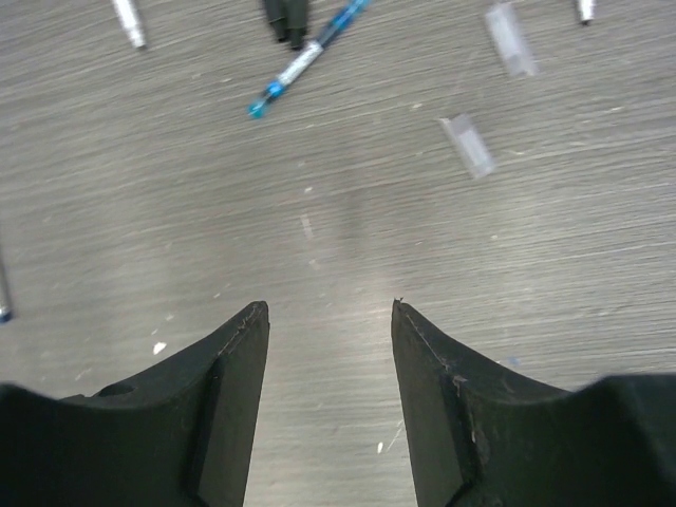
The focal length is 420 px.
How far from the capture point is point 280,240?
289 millimetres

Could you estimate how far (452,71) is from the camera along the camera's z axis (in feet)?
0.82

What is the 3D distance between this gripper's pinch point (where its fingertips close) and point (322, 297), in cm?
14.2

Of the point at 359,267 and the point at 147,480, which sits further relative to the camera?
the point at 359,267

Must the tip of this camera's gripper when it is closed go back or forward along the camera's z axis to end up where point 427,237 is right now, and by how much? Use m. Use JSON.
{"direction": "forward", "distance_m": 0.122}

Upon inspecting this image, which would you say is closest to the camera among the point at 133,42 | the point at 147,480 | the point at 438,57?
the point at 147,480

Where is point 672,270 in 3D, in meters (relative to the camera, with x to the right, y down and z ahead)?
(0.208, 0.008, 0.251)

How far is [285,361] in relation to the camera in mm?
305

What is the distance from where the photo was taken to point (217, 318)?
12.13 inches

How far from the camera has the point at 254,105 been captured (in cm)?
26.8

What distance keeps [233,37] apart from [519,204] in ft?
0.70

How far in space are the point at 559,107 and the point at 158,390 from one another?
10.42 inches

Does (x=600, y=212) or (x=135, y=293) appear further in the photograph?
(x=135, y=293)

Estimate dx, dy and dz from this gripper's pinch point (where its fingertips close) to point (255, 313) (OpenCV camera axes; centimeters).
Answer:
(-2.2, -0.1, -2.1)

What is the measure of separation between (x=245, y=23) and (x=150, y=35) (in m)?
0.07

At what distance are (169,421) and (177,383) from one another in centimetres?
1.6

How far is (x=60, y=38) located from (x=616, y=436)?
373 mm

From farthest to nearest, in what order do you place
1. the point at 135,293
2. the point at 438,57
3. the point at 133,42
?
the point at 135,293 > the point at 133,42 > the point at 438,57

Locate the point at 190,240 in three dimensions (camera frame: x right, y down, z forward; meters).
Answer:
(-0.103, -0.013, 0.300)

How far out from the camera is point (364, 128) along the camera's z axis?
0.27 metres

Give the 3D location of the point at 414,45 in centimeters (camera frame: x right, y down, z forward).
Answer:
(5.0, -13.0, 25.2)

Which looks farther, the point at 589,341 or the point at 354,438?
the point at 354,438

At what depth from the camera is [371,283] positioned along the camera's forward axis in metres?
0.28

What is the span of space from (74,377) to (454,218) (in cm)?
32.6

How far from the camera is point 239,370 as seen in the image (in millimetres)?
104

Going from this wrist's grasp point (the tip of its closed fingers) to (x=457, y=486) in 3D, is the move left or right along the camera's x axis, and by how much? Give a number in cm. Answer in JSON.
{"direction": "right", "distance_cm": 2.4}

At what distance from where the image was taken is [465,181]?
0.858 feet
